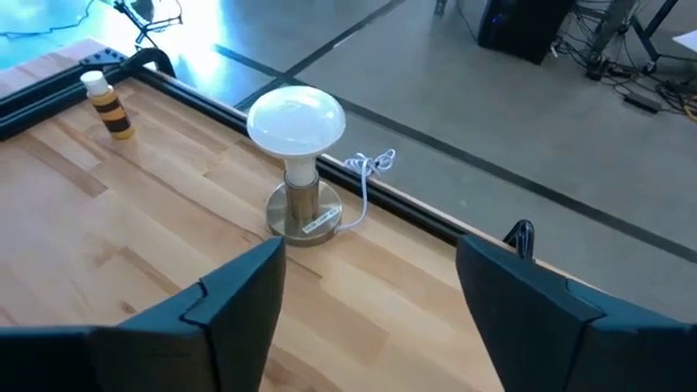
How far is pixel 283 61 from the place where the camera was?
2263 mm

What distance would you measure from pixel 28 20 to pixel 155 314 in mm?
3420

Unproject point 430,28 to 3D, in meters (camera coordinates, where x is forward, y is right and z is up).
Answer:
(2.618, 0.621, 1.214)

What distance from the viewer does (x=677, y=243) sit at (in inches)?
59.24

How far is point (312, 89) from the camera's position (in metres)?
0.355

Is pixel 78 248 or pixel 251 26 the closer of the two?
pixel 78 248

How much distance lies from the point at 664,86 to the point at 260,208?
2855mm

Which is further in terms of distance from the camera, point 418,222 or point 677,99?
point 677,99

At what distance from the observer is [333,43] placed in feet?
7.972

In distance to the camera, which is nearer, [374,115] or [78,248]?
[78,248]

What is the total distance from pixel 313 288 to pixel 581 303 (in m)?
0.360

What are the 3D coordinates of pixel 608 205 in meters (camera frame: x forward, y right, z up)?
(1.628, 1.210, -0.057)

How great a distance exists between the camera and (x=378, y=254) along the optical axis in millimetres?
436

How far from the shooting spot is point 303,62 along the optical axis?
7.426ft

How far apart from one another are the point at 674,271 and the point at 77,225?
1944 mm

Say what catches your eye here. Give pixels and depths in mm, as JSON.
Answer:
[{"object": "white globe", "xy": [295, 118], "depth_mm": 332}]

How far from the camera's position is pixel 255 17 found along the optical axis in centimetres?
262.2

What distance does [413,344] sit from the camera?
37.0cm
